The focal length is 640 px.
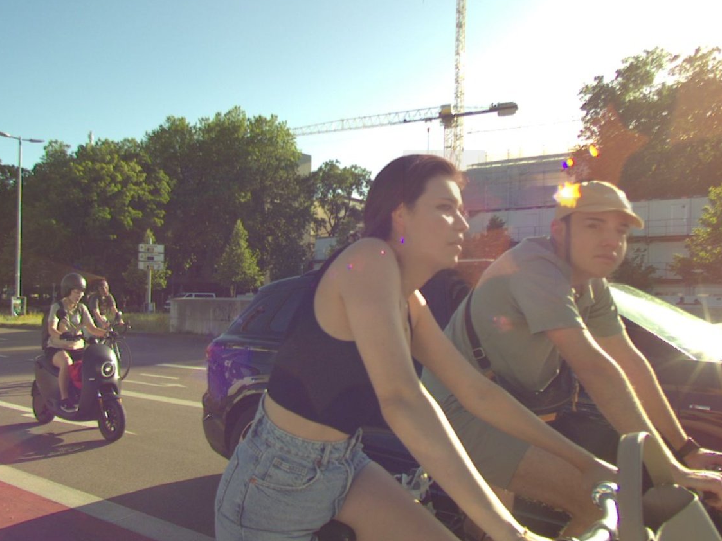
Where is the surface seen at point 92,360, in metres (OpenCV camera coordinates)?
(-2.65, 0.86, 6.05)

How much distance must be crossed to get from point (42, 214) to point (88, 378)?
6208 cm

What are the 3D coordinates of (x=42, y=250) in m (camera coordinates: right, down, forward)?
(-30.62, -1.89, 58.59)

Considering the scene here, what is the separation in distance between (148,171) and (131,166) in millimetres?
6780

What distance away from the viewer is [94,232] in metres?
61.3

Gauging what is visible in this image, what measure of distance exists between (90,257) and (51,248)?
9125mm

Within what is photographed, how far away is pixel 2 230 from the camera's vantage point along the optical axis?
234 feet

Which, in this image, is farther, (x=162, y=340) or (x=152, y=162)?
(x=152, y=162)

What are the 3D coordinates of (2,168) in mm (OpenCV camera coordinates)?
(-44493, -12461, 75264)

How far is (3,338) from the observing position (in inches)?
772

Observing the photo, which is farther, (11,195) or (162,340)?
(11,195)

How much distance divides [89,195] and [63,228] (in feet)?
13.6

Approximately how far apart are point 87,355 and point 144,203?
6187 centimetres

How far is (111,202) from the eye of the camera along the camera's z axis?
211 ft

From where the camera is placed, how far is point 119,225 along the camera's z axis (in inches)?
2517

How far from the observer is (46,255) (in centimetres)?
6091

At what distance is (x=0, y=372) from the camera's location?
11.1m

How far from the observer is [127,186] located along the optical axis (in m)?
63.4

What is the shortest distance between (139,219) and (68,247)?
7367 mm

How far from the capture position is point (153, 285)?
152 feet
